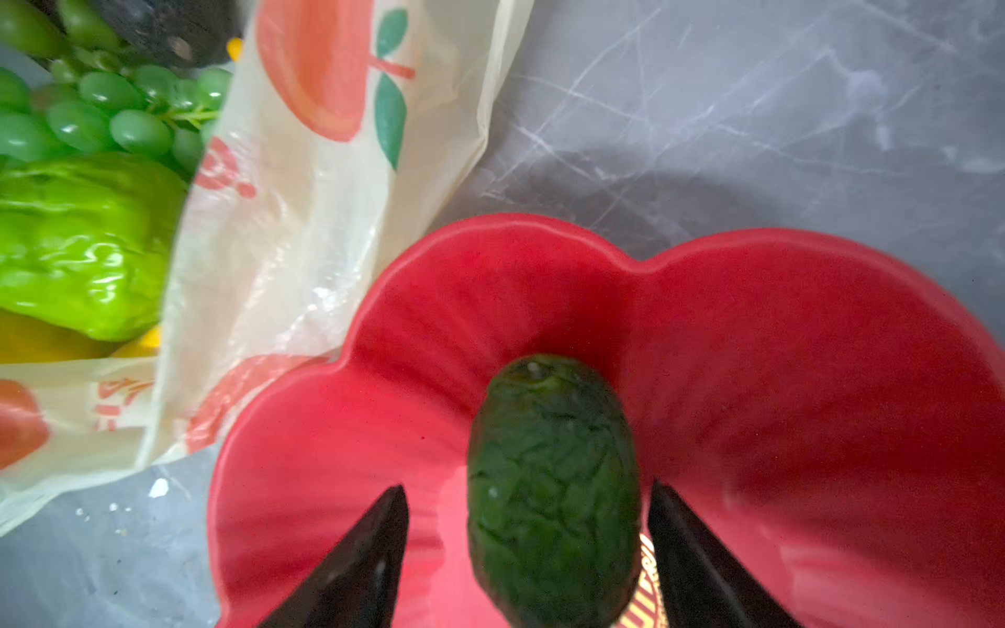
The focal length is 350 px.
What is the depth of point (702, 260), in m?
0.084
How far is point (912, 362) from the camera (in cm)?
8.2
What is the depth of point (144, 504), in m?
0.187
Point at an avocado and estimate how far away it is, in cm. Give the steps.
Position in the image: (551, 489)
Edges: (467, 491), (639, 491)
Span in the image = 639 - 467 = 172 px
Real span: about 4.3 cm
Distance from the camera = focal length * real span / span in the image = 350 * 4.3 / 172 = 8.8 cm
